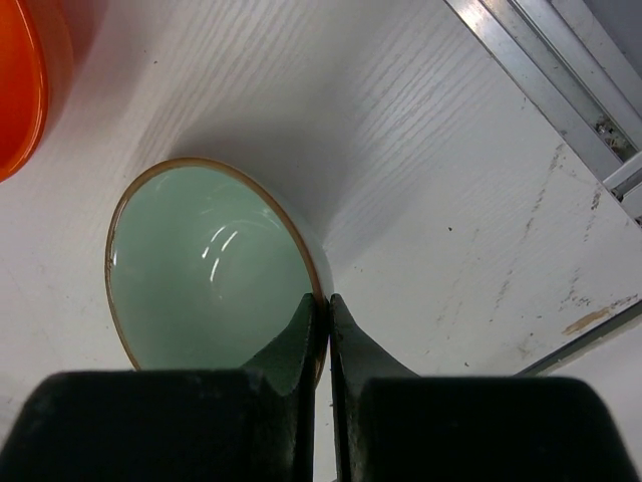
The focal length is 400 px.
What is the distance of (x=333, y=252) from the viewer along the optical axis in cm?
22.7

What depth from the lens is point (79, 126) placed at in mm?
186

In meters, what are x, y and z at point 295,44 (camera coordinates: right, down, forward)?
(-0.014, -0.087, 0.168)

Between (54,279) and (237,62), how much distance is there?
0.569 ft

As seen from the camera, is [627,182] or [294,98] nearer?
[294,98]

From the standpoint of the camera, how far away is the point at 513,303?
0.815 ft

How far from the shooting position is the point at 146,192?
178 mm

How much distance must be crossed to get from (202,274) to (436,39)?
0.509 ft

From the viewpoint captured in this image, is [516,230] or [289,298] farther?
[516,230]

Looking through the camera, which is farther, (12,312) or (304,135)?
(12,312)

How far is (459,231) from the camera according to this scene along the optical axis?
219mm

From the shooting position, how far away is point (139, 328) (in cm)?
19.1

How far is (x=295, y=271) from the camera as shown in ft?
0.608

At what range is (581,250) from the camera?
0.227m

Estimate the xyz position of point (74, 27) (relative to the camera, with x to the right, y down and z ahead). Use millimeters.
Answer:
(-107, -93, 164)

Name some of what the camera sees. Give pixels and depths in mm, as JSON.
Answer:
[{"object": "metal strip", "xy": [547, 75], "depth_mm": 191}]

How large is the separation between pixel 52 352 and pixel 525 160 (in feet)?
1.057

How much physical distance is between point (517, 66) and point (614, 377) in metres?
0.227
